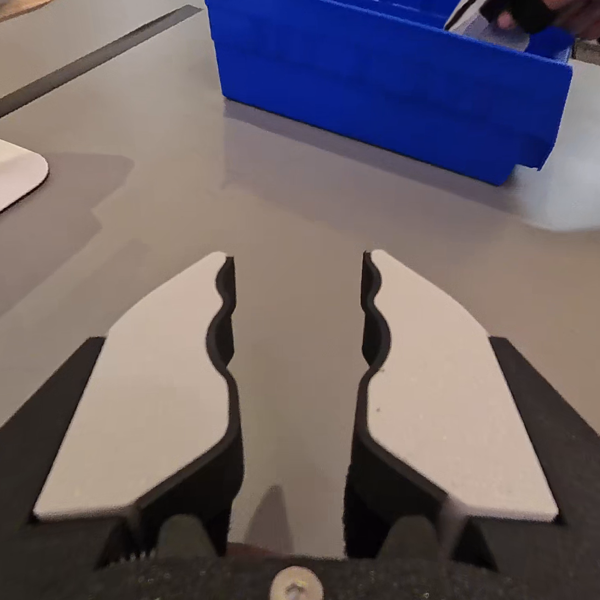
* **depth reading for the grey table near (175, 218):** 30.6 cm
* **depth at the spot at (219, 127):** 38.2 cm
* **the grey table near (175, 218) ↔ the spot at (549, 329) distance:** 25.3 cm
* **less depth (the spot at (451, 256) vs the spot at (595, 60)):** the spot at (451, 256)
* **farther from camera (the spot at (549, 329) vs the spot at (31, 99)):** the spot at (31, 99)
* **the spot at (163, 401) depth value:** 7.8 cm
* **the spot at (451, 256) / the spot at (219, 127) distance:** 22.6 cm
